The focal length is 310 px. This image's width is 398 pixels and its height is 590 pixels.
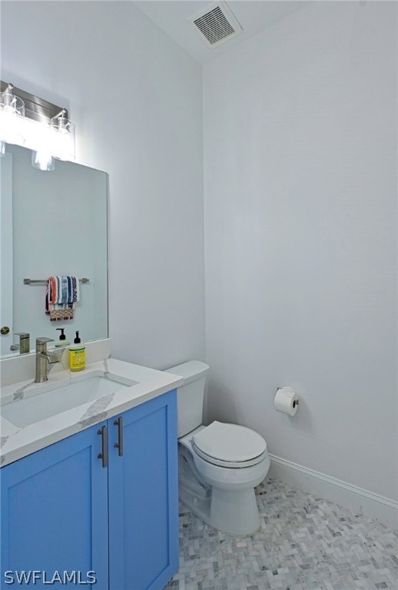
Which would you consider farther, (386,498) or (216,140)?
(216,140)

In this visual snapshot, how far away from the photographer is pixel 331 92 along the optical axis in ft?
5.68

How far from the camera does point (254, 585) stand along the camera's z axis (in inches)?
51.3

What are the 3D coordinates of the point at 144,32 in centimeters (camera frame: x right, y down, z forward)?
(-32, -155, 183)

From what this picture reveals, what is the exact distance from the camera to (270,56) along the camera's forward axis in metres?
1.96

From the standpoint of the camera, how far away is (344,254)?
1.72 m

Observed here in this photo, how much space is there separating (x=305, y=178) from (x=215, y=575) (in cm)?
205

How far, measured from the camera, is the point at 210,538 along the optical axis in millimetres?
1548

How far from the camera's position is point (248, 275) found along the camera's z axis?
2107 millimetres

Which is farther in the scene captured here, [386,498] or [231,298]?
[231,298]

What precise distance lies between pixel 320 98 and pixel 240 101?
559mm

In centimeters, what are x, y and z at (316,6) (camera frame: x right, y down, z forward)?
(67, -164, 177)

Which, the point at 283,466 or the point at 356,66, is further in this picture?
the point at 283,466

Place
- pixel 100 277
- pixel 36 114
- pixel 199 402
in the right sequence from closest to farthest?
pixel 36 114 < pixel 100 277 < pixel 199 402

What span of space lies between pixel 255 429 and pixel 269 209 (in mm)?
1472

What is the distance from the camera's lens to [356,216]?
167 centimetres

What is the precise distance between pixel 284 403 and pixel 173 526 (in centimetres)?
88

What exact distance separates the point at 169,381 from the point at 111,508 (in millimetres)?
463

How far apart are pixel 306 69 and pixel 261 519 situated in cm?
255

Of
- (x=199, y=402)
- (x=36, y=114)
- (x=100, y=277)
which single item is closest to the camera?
(x=36, y=114)

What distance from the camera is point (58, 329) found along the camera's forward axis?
145cm

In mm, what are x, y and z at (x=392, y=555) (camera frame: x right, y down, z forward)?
(899, 1211, 1443)

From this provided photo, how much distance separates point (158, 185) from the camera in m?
1.94
